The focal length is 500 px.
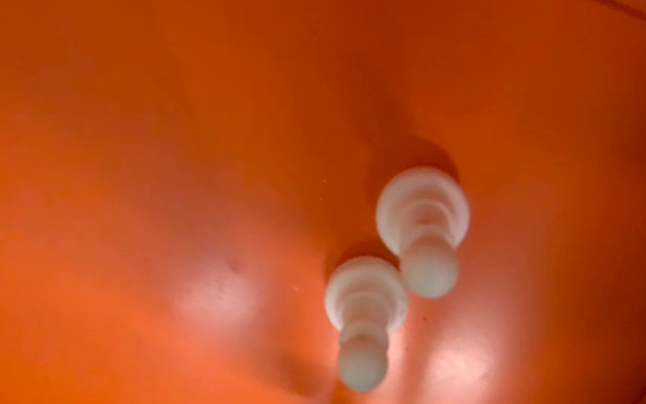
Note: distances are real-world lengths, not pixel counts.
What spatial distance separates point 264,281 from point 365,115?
0.120ft

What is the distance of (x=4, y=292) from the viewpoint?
0.356ft

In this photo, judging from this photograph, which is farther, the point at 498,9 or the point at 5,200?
the point at 5,200

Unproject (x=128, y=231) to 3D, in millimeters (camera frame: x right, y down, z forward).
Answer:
(-37, 6, 99)

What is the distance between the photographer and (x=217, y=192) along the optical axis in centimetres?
9.4

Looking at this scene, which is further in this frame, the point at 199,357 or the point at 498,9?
the point at 199,357

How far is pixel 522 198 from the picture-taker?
3.43 inches

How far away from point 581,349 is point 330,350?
0.166 ft

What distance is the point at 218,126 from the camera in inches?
3.54

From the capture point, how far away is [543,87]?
0.08 m

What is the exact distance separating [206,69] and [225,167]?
1.6 cm

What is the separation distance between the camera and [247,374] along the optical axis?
109 mm

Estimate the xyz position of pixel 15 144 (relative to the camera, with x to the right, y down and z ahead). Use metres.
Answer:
(-0.056, -0.009, 0.096)

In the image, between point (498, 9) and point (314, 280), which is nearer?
point (498, 9)

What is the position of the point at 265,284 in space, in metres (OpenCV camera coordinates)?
(-0.011, 0.016, 0.100)

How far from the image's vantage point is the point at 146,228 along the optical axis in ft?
0.32

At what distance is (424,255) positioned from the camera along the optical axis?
0.230 feet

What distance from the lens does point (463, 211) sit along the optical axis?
8.3 centimetres

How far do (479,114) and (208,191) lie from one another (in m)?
0.05

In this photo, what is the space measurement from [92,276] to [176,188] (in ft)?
0.09

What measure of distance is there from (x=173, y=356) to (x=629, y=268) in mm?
93
